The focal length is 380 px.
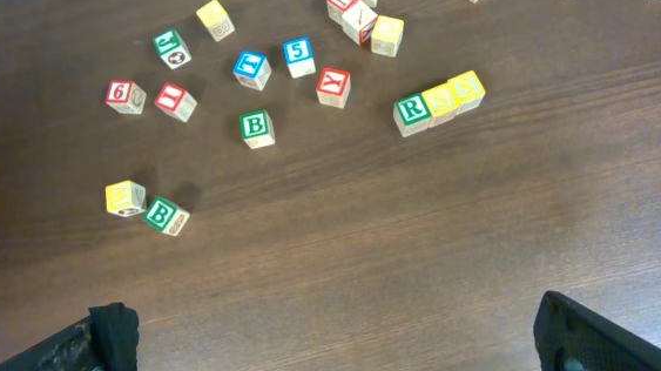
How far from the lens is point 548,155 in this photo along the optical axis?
40.3 centimetres

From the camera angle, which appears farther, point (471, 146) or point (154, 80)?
point (154, 80)

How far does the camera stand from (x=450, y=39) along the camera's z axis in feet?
1.485

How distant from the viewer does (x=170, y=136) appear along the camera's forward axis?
18.14 inches

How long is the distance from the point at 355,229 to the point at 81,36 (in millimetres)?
462

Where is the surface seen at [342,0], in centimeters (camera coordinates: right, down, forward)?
(1.4, -21.7, 44.7)

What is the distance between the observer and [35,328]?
0.416 m

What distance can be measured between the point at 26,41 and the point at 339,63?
450 mm

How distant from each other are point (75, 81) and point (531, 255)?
0.590m

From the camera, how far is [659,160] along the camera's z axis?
1.276 feet

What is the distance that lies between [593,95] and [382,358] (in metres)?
0.357

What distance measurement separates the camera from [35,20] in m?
0.536

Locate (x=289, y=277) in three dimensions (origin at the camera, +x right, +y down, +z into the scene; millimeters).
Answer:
(-43, 97, 400)

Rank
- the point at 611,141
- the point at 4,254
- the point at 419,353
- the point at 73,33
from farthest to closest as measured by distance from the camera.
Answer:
the point at 73,33, the point at 4,254, the point at 611,141, the point at 419,353

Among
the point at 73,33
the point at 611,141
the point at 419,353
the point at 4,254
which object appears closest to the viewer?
the point at 419,353

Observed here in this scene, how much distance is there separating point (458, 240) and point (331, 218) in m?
0.133

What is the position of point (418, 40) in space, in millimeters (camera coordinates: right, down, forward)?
(105, -173, 457)

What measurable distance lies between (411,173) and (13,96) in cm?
53.5

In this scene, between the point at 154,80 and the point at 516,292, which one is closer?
the point at 516,292

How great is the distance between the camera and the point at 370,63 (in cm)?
45.6

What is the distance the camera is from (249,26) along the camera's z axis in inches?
19.32

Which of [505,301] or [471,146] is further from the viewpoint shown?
[471,146]

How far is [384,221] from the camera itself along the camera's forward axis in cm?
40.5
